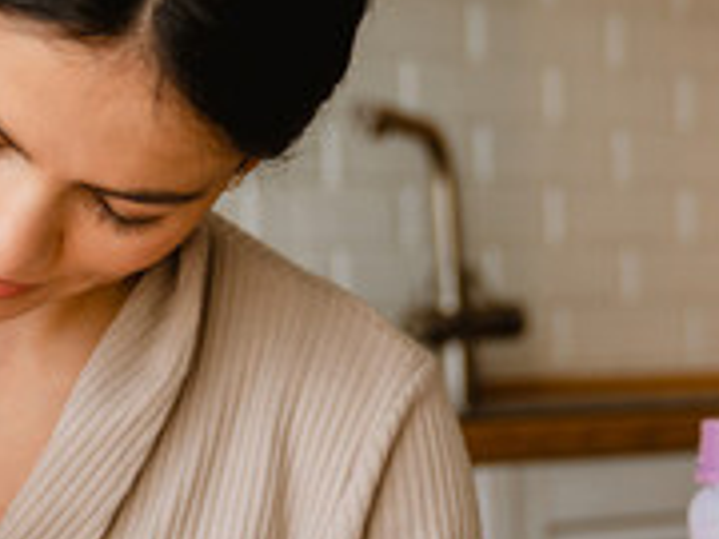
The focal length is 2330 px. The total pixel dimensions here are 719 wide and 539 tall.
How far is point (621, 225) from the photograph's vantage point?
3.90m

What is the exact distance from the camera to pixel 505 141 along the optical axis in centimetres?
373

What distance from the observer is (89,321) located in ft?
5.17

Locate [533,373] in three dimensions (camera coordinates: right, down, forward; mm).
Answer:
(276, 166, 3731)

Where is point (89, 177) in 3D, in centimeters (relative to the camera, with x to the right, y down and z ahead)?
(-15, -5, 125)

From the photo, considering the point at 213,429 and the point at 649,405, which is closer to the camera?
the point at 213,429

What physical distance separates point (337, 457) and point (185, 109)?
38 centimetres

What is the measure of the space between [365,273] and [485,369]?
26 centimetres

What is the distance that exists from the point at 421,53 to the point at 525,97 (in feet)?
0.74

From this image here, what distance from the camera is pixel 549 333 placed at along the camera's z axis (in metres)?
3.77

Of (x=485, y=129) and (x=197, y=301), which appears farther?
(x=485, y=129)

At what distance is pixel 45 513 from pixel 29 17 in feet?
1.30

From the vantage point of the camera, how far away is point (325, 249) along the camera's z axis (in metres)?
3.51

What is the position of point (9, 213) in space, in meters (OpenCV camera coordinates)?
(-0.19, -0.03, 1.26)

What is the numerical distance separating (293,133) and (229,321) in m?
0.29

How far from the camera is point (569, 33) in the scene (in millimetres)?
3826

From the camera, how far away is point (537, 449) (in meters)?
2.96

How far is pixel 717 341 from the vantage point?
4058mm

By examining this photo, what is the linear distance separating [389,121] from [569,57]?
1.43 feet

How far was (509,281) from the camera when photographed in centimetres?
372
